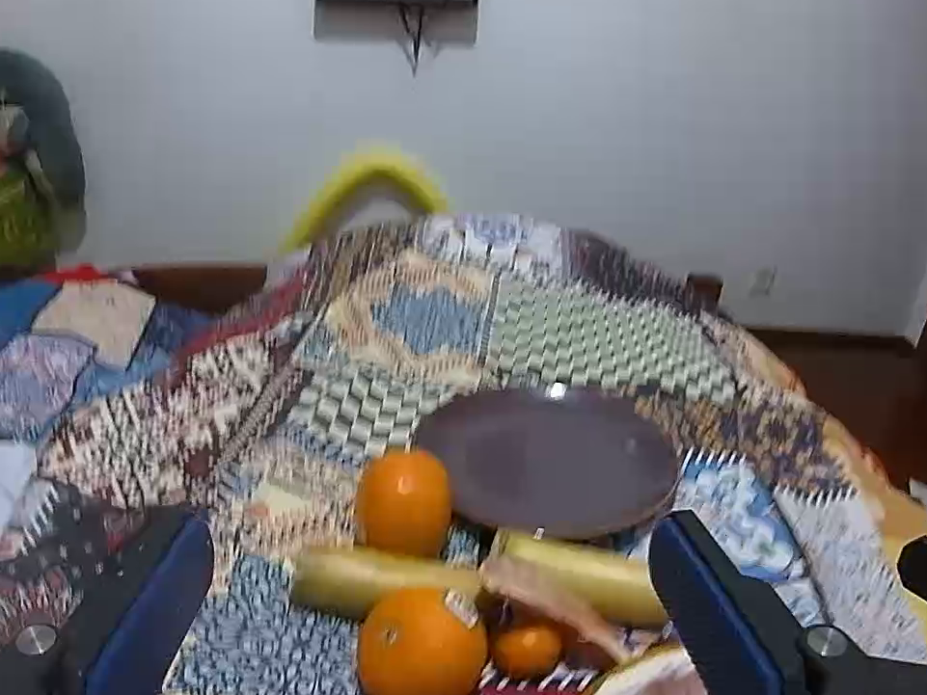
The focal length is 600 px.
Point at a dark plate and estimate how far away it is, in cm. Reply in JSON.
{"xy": [568, 463], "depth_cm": 42.7}
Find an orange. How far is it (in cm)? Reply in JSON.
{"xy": [423, 636], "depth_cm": 23.6}
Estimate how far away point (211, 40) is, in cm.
132.8
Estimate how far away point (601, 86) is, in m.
1.447
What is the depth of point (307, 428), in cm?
41.8
